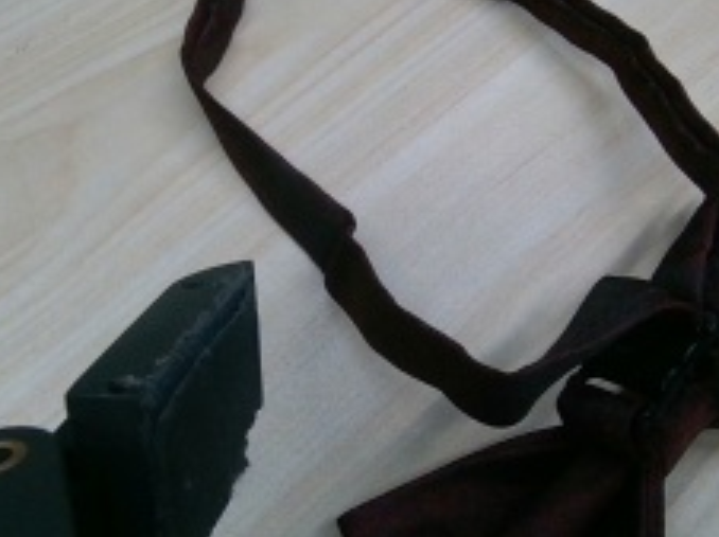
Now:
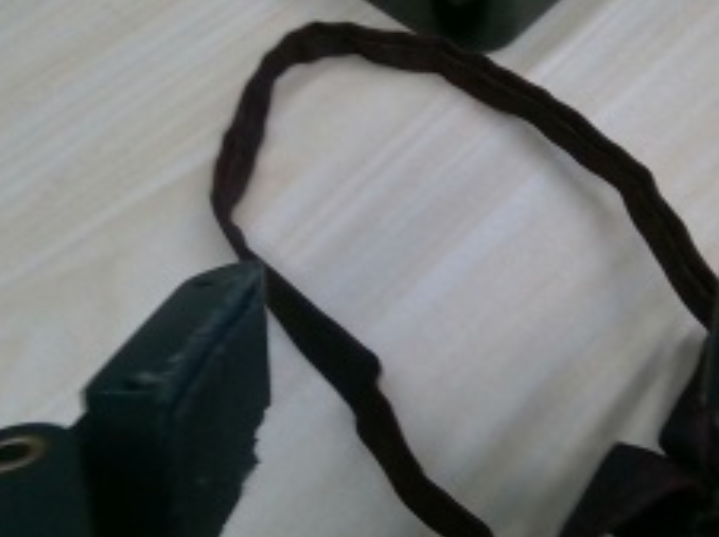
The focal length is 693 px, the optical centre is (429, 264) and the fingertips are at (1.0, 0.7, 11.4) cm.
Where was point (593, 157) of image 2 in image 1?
[588, 36]
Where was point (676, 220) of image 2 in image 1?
[672, 79]
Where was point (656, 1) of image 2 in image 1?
out of view
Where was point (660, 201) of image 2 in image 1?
[658, 67]
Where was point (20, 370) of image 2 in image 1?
out of view
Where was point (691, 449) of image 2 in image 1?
[687, 289]
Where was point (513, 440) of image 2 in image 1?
[496, 306]
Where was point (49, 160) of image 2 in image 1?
[13, 28]
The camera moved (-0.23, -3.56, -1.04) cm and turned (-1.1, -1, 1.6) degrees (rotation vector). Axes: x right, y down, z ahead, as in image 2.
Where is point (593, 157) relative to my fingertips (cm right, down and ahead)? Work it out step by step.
Match in image 1: (588, 36)
Lens distortion: small
Without the rotation = (588, 36) rotated by (1.1, 1, -1.6) degrees = (595, 16)
Shift in y = 16 - 157 = -141 px
Pixels from centre = 16 - 264 = -248 px
Depth = (focal length * move down - pixels from centre * move ahead) / shift = (693 * (-3.56) - (-248) * (-1.04)) / (-141) = (-2467.08 - 257.92) / (-141) = -2725 / (-141) = 19.3 cm
Right of the camera = (x - centre x) * depth / focal length = (593 - 429) * 19.3 / 693 = 4.6 cm
Down from the camera = (y - centre y) * depth / focal length = (157 - 264) * 19.3 / 693 = -3.0 cm
From the fingertips = (right, down, depth) - fingertips = (4.6, -3.0, 19.3) - (1.0, 0.7, 11.4) = (3.6, -3.7, 7.9) cm
Would the fingertips close on that exact spot? no
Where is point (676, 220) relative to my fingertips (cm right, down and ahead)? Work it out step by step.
Match in image 1: (672, 79)
Lens distortion: small
Without the rotation = (672, 79) rotated by (1.1, 1, -1.6) degrees = (682, 56)
Shift in y = 56 - 220 = -164 px
Pixels from centre = 56 - 264 = -208 px
Depth = (focal length * move down - pixels from centre * move ahead) / shift = (693 * (-3.56) - (-208) * (-1.04)) / (-164) = (-2467.08 - 216.32) / (-164) = -2683.4 / (-164) = 16.4 cm
Right of the camera = (x - centre x) * depth / focal length = (676 - 429) * 16.4 / 693 = 5.8 cm
Down from the camera = (y - centre y) * depth / focal length = (220 - 264) * 16.4 / 693 = -1.0 cm
From the fingertips = (right, down, depth) - fingertips = (5.8, -1.0, 16.4) - (1.0, 0.7, 11.4) = (4.8, -1.7, 5.0) cm
Would the fingertips close on that exact spot? no
